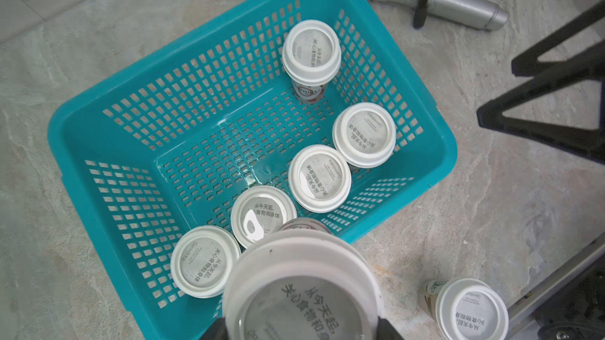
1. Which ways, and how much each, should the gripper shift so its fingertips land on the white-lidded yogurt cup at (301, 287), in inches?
left 0.0 inches, up 0.8 inches and back 0.0 inches
